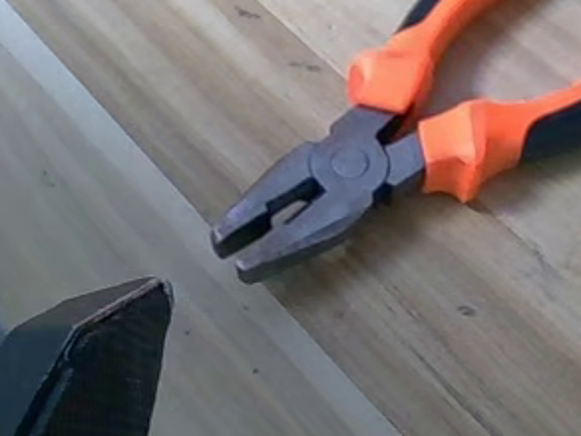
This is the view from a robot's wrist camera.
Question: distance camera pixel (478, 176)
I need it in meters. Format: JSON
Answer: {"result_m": 0.195}

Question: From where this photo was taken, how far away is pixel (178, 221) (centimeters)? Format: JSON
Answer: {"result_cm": 20.4}

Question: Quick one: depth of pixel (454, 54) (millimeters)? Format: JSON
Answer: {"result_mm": 230}

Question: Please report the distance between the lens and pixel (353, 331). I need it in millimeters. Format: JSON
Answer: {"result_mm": 186}

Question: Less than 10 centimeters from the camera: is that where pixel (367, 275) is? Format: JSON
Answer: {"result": false}

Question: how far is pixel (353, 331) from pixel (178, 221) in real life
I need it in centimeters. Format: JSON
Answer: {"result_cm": 5.4}

